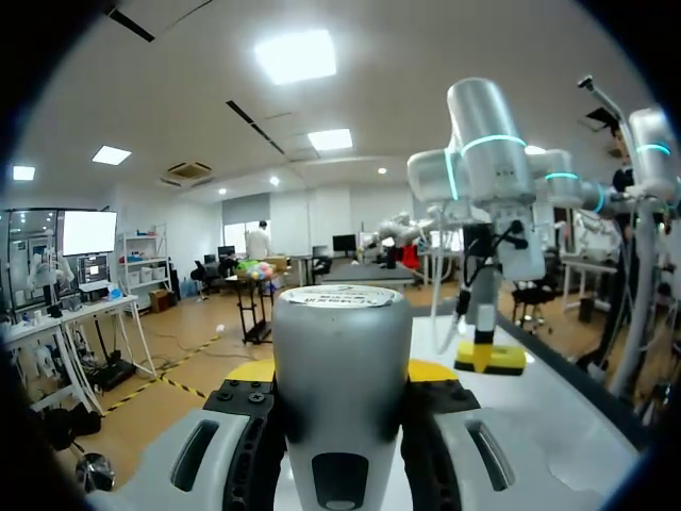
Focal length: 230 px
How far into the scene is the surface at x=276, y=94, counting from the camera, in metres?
1.768
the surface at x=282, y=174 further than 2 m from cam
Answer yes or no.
yes
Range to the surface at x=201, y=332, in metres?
2.389
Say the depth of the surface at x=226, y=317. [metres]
3.040
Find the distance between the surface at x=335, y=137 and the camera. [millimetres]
2990
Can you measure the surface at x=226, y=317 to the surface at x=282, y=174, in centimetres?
288.1
